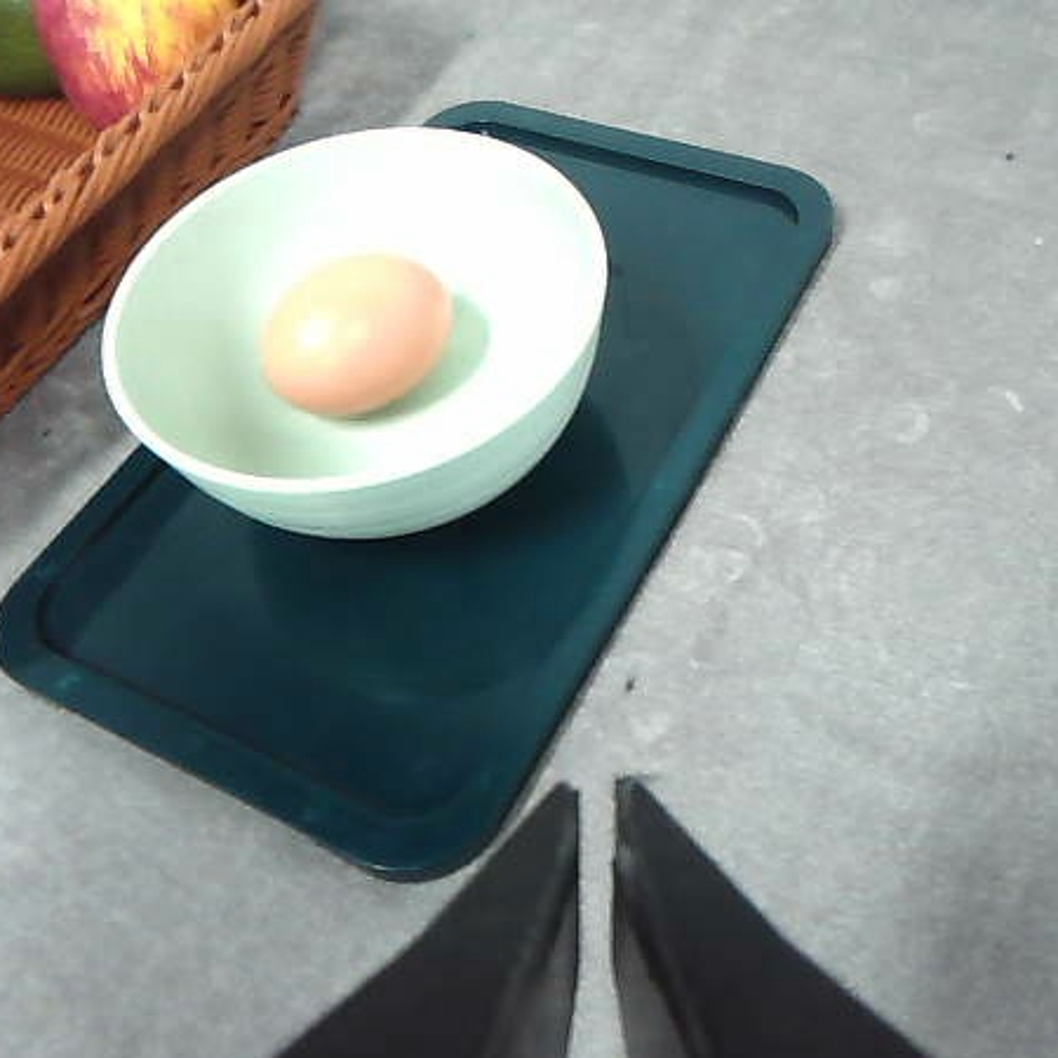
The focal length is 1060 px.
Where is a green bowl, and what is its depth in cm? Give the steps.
Location: (386, 483)
Endpoints: (104, 332), (598, 332)
Apparent span = 598 − 104 = 494 px
Physical span ≈ 12.7 cm
Distance from the camera = focal length × physical span / apparent span = 1060 × 12.7 / 494 = 27.3 cm
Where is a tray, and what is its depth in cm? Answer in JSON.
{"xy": [410, 638], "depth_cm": 29.0}
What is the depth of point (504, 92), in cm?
42.3
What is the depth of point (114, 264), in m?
0.36
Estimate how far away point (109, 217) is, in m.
0.34
